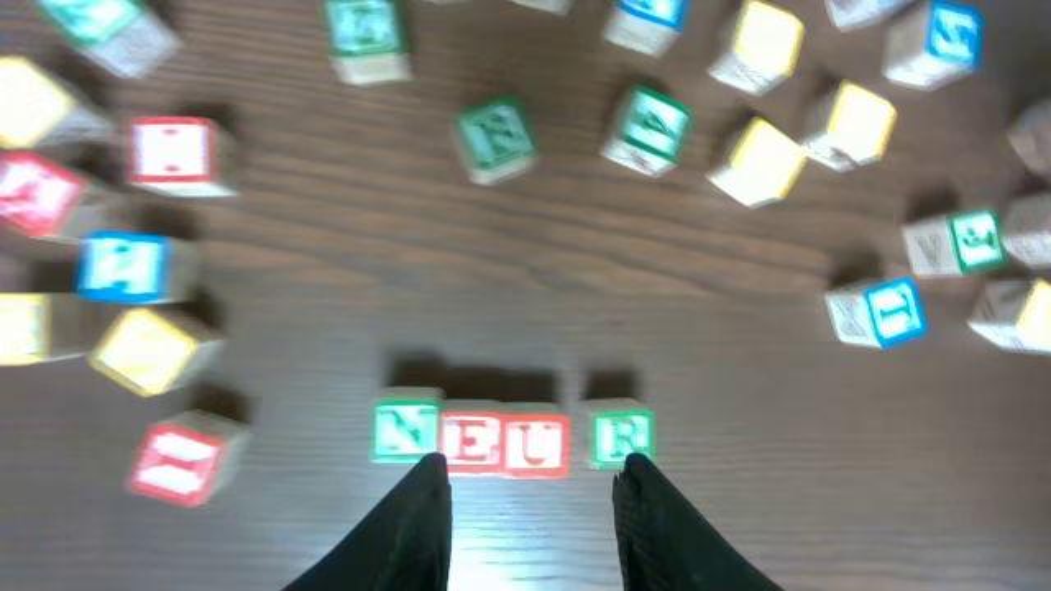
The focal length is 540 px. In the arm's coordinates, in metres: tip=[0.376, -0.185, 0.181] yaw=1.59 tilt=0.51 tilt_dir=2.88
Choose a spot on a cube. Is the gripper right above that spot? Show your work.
Cube: pixel (651, 120)
Going straight down, the gripper lands at: (472, 370)
Gap right in the image ≈ 0.084 m
Gap up in the image ≈ 0.125 m
Image right, in the arm's axes = (cos(yaw), sin(yaw)) = (cos(1.59), sin(1.59)) = (-0.019, 1.000)
Image up, in the arm's axes = (-sin(yaw), cos(yaw)) = (-1.000, -0.019)
Move = gap right × image right + gap up × image up = 0.084 × (-0.019, 1.000) + 0.125 × (-1.000, -0.019) = (-0.127, 0.082) m
New position = tip + move = (0.376, -0.185) + (-0.127, 0.082) = (0.249, -0.103) m
Distance to move = √((-0.127)² + 0.082²) = 0.151 m
Lined up (within 0.02 m)? 0.151 ≥ 0.02, so no
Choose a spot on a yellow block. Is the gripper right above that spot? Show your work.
Yellow block: pixel (38, 104)
Going straight down, the gripper lands at: (472, 370)
Gap right in the image ≈ -0.189 m
Gap up in the image ≈ 0.119 m
Image right, in the arm's axes = (cos(yaw), sin(yaw)) = (cos(1.59), sin(1.59)) = (-0.019, 1.000)
Image up, in the arm's axes = (-sin(yaw), cos(yaw)) = (-1.000, -0.019)
Move = gap right × image right + gap up × image up = -0.189 × (-0.019, 1.000) + 0.119 × (-1.000, -0.019) = (-0.115, -0.191) m
New position = tip + move = (0.376, -0.185) + (-0.115, -0.191) = (0.261, -0.376) m
Distance to move = √((-0.115)² + (-0.191)²) = 0.223 m
Lined up (within 0.02 m)? 0.223 ≥ 0.02, so no
